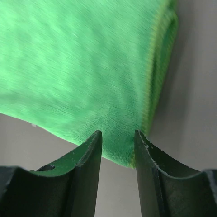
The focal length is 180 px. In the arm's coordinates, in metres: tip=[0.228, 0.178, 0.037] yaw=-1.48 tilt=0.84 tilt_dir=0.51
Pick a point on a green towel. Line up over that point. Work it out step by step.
Green towel: pixel (68, 67)
Spot straight below the gripper: (123, 130)
Offset right in the image ≈ -0.056 m
Offset up in the image ≈ 0.057 m
Image right, in the arm's axes = (cos(yaw), sin(yaw)) = (cos(-1.48), sin(-1.48)) = (0.091, -0.996)
Image up, in the arm's axes = (-sin(yaw), cos(yaw)) = (0.996, 0.091)
Move = offset right · image right + offset up · image up = -0.056 · (0.091, -0.996) + 0.057 · (0.996, 0.091) = (0.052, 0.061) m
Goal = tip + move = (0.228, 0.178) + (0.052, 0.061) = (0.280, 0.239) m
Length of the move = √(0.052² + 0.061²) = 0.080 m
Lined up already (within 0.02 m)? 0.080 ≥ 0.02, so no
